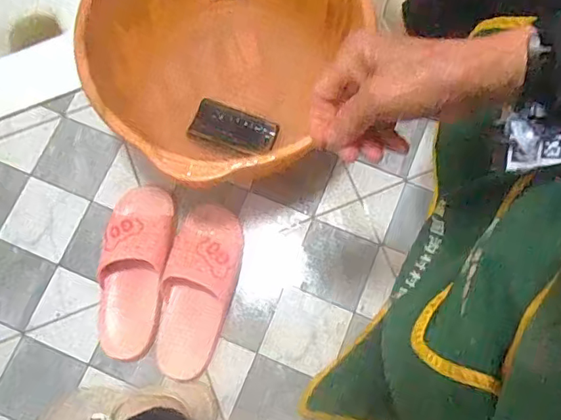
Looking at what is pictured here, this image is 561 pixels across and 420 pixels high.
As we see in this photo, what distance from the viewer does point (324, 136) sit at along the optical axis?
361mm

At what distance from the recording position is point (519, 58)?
295 mm

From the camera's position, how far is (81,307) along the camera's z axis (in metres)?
0.74

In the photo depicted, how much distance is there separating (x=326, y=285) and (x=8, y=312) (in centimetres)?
45.7

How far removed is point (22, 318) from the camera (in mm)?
730

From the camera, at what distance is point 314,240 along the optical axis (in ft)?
2.49

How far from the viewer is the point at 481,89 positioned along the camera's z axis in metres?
0.30

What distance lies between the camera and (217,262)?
27.69 inches

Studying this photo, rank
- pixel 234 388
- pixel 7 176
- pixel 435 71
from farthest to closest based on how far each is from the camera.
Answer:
pixel 7 176 → pixel 234 388 → pixel 435 71

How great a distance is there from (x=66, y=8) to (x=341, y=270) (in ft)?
2.45

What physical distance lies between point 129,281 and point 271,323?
207 millimetres

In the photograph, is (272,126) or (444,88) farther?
(272,126)

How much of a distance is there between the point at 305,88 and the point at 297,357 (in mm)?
437

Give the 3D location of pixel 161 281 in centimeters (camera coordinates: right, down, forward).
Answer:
(-16.1, 9.6, 69.3)

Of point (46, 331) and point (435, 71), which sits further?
point (46, 331)

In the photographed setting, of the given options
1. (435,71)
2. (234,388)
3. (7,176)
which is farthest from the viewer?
(7,176)

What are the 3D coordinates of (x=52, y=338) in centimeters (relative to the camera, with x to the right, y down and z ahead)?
(-32.2, 18.2, 72.6)

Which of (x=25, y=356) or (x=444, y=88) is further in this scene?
(x=25, y=356)

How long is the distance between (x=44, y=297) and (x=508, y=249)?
646mm

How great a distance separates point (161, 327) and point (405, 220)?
0.38 m

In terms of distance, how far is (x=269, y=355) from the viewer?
72.0 centimetres

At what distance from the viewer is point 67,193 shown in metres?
0.78

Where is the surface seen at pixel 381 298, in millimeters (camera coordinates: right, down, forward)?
(144, 127, 733)
